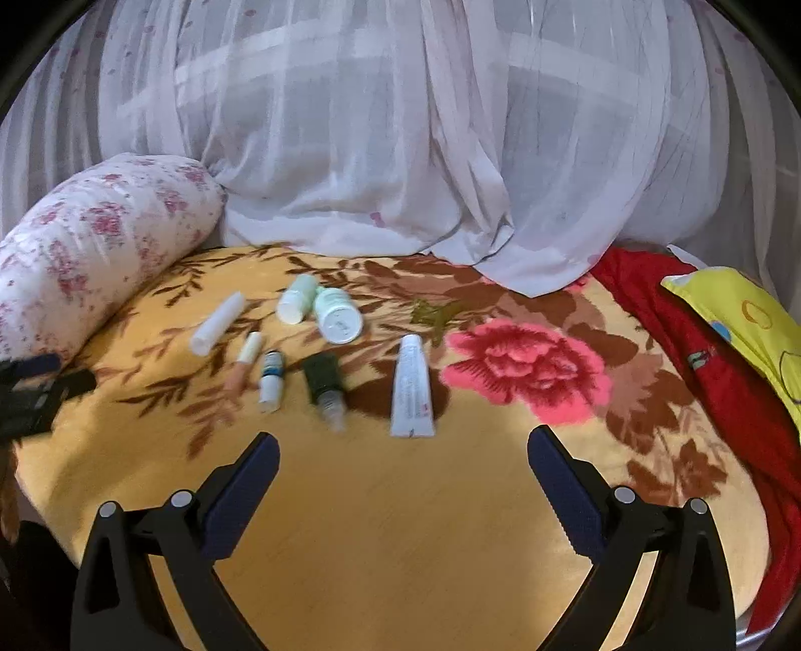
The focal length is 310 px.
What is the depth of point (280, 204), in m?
0.568
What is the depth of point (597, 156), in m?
0.366
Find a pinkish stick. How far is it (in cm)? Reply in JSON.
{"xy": [244, 361], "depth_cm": 30.0}
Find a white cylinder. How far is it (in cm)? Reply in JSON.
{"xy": [217, 324], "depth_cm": 32.4}
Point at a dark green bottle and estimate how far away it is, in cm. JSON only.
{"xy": [323, 377], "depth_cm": 27.9}
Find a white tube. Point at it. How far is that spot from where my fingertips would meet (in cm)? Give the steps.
Where the fingertips would meet: at (405, 432), depth ≈ 12.9 cm
White tube: at (411, 388), depth ≈ 28.7 cm
Forward = object depth - fingertip depth = 28.7 - 12.9 = 15.8 cm
Right of the fingertips ≈ 0.7 cm
Down from the fingertips ≈ 0.2 cm
Straight-line distance = √(forward² + right² + down²) = √(15.8² + 0.7² + 0.2²) = 15.8 cm
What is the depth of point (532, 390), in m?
0.297
